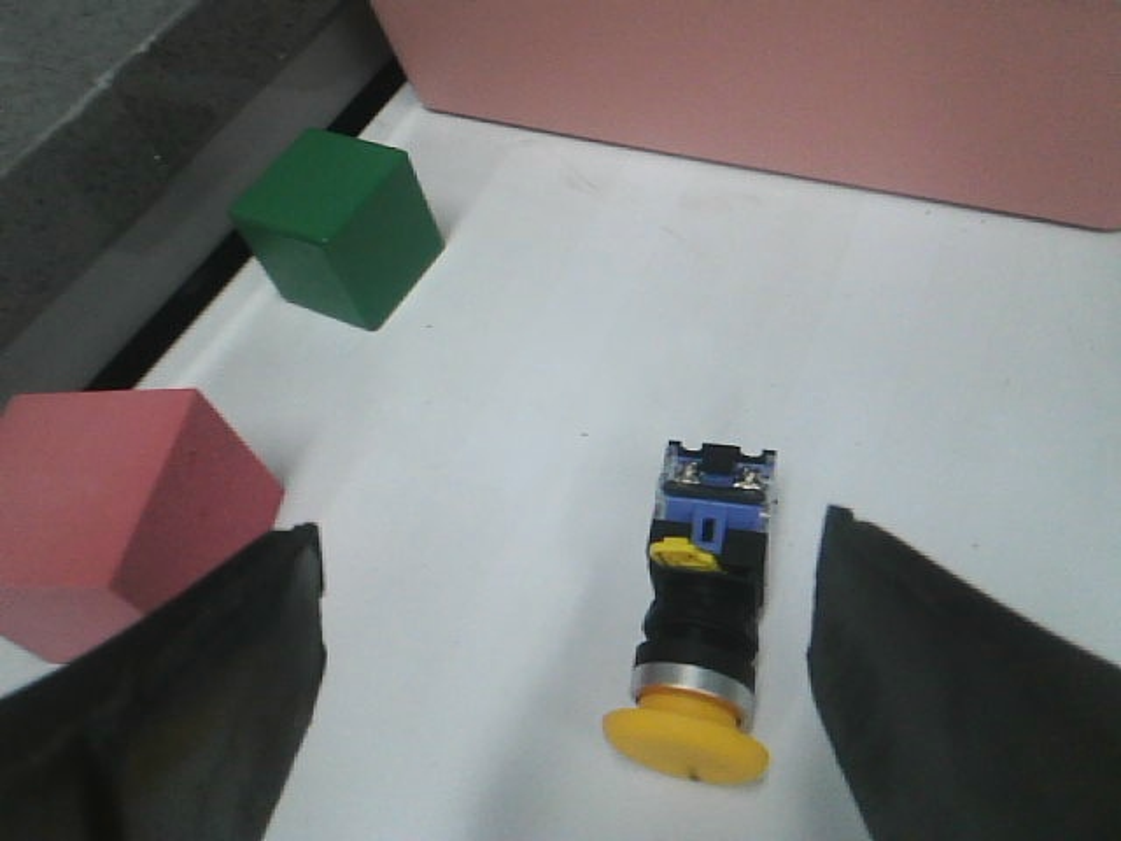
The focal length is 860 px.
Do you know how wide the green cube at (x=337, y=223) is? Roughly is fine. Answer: 66 mm
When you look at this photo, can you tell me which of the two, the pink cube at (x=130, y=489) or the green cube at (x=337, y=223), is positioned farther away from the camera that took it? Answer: The green cube
